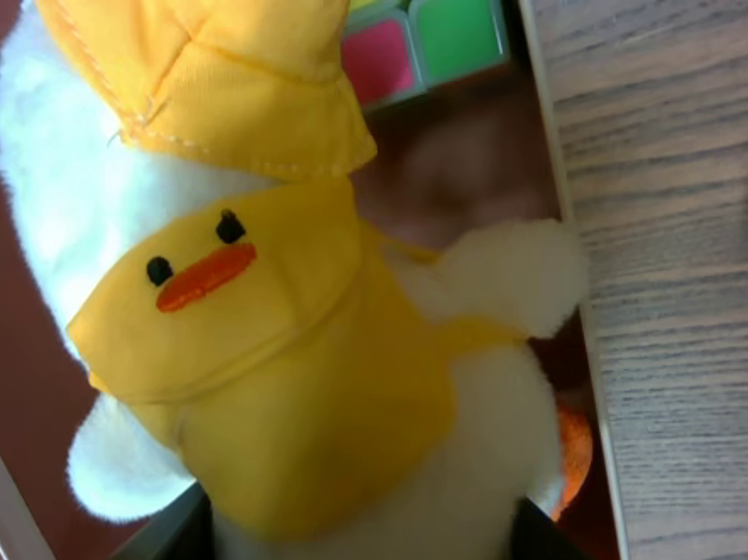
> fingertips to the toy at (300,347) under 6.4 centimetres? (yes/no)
Yes.
